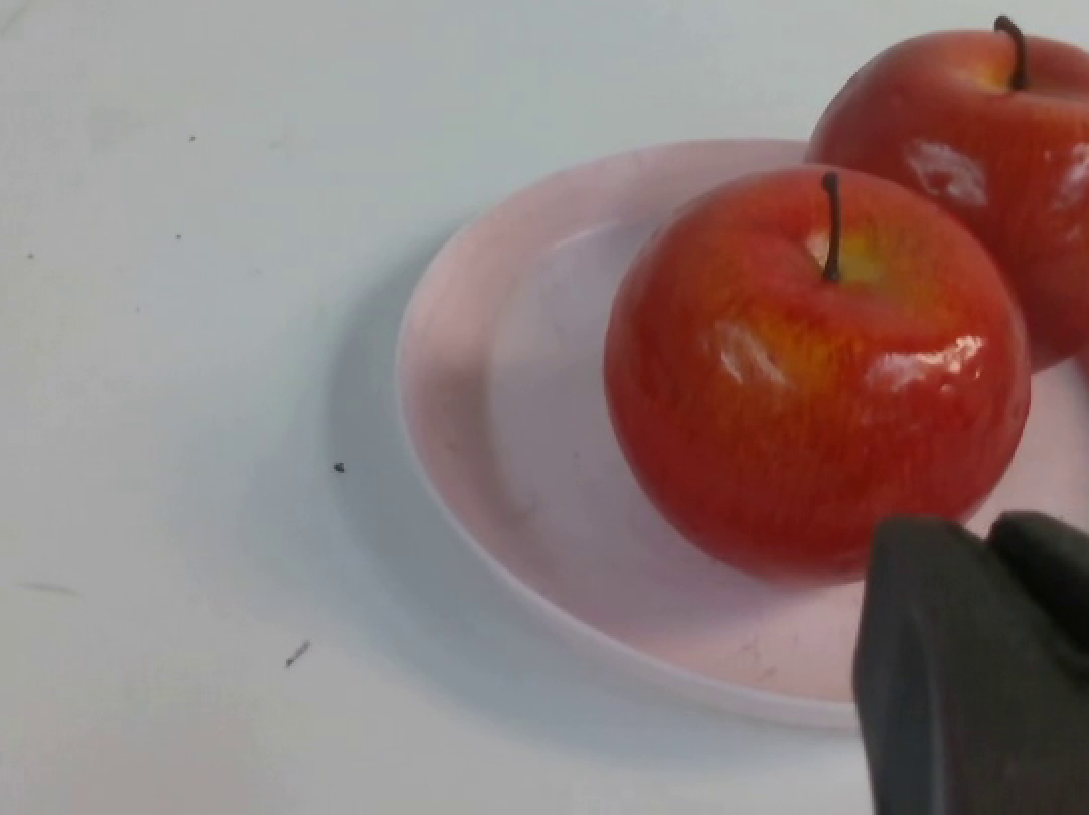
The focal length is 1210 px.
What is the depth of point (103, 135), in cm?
38.7
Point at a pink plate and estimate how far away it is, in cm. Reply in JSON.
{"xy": [514, 447], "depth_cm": 28.0}
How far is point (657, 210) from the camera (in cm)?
33.7
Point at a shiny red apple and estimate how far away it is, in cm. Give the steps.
Pixel: (818, 363)
Edges: (632, 466), (996, 267)
Size in the image = √((996 − 632)² + (466 − 267)²) = 415 px
Physical size ≈ 7.4 cm
Distance = focal length × physical size / size in the image = 1210 × 7.4 / 415 = 21.6 cm
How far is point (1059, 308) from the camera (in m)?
0.250
